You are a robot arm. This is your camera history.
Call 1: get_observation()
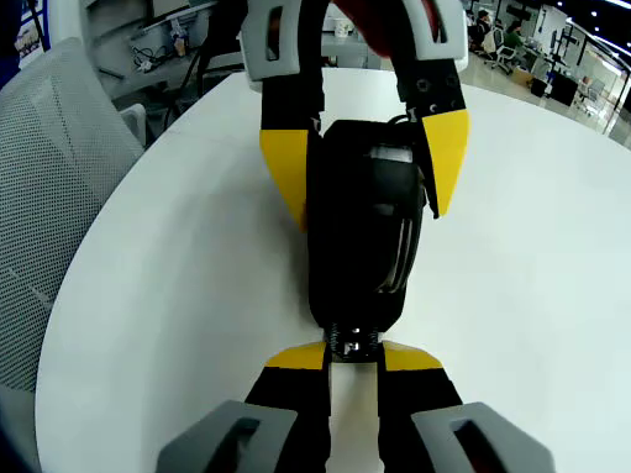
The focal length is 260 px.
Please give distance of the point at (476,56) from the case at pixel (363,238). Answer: approximately 601.6 centimeters
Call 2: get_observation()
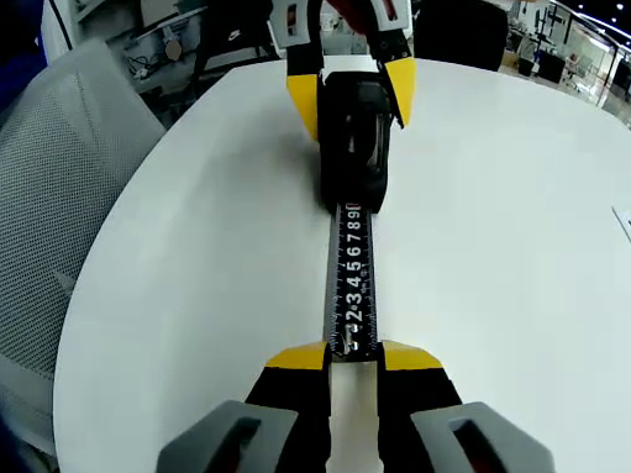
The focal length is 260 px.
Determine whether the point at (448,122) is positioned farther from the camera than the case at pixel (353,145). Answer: yes
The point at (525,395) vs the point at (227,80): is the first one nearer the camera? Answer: yes
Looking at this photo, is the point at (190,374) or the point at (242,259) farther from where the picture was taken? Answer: the point at (242,259)
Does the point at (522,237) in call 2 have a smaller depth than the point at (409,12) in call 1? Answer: no
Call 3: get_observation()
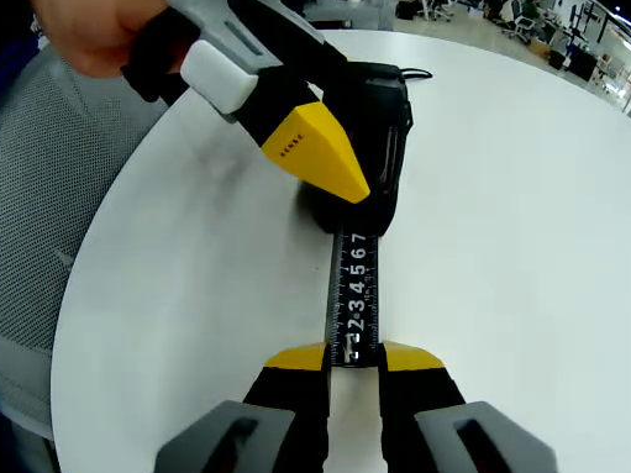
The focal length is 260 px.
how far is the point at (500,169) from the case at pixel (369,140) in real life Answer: approximately 14.9 centimeters
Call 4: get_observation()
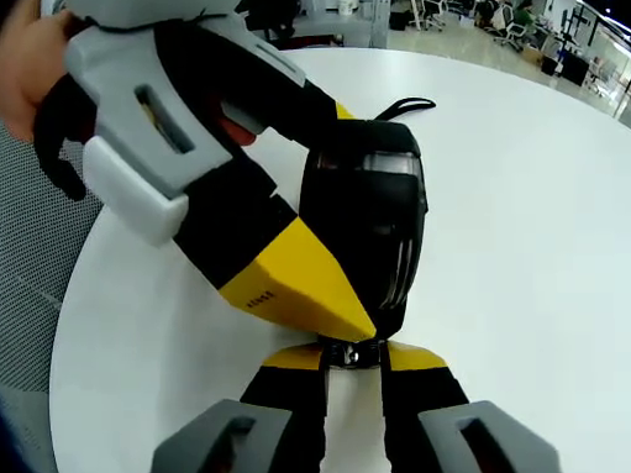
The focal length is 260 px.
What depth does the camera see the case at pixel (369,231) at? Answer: approximately 8.0 centimeters
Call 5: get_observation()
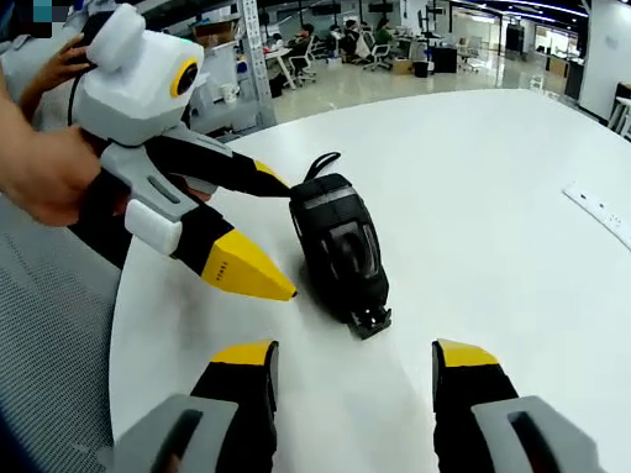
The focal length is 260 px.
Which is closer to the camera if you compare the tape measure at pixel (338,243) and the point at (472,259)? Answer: the tape measure at pixel (338,243)
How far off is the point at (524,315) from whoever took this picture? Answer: approximately 14.7 centimeters
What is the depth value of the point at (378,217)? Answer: approximately 25.5 centimeters
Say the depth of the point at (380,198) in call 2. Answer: approximately 16.8 centimeters
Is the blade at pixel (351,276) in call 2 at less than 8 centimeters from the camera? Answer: no
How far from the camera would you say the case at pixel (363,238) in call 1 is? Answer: approximately 9.4 centimeters
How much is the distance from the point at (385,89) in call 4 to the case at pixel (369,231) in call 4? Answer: approximately 26.6 centimeters
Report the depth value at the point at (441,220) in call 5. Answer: approximately 23.6 centimeters
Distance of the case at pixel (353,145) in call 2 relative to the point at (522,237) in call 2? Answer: approximately 14.8 centimeters
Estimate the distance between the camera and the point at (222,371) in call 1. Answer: approximately 12.3 centimeters
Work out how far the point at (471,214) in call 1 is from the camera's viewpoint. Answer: approximately 18.0 centimeters
